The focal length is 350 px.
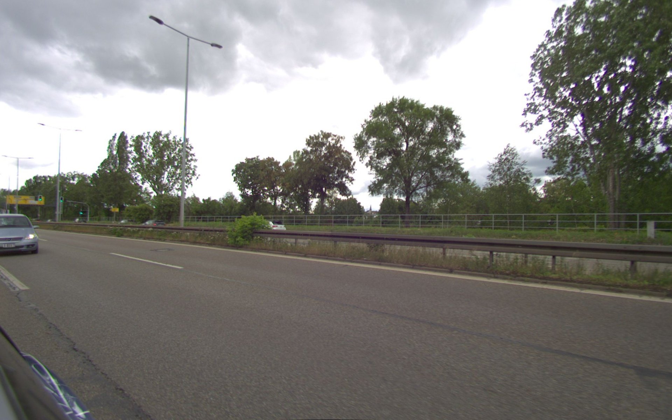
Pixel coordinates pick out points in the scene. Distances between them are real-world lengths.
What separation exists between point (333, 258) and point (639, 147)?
26.2 metres

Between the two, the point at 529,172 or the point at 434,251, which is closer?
the point at 434,251

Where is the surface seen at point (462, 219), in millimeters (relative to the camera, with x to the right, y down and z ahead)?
(12371, 951, 32906)

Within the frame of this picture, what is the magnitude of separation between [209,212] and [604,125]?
62.6 meters

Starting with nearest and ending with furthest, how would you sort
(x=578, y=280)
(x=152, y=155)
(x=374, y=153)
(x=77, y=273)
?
(x=578, y=280), (x=77, y=273), (x=374, y=153), (x=152, y=155)

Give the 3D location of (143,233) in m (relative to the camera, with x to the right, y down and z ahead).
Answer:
(-11.68, 1.50, 21.80)

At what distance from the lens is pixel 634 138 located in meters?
25.7

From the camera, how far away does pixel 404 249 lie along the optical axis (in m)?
9.85

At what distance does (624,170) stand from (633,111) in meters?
6.48

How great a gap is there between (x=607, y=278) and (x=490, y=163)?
1151 inches

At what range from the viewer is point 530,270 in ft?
24.6

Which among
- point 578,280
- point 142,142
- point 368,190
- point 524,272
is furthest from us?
point 142,142

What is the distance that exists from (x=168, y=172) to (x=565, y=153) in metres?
71.8

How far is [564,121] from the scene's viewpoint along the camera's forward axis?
93.3 ft

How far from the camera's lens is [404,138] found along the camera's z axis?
1427 inches

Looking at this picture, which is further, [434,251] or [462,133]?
[462,133]

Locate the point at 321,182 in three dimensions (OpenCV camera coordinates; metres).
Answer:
(-1.07, -3.09, 41.56)

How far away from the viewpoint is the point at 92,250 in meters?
14.9

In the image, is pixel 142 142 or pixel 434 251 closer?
pixel 434 251

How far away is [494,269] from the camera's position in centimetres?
794

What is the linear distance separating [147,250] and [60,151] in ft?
116

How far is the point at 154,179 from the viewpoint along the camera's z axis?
7029 centimetres

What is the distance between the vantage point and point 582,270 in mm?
7182
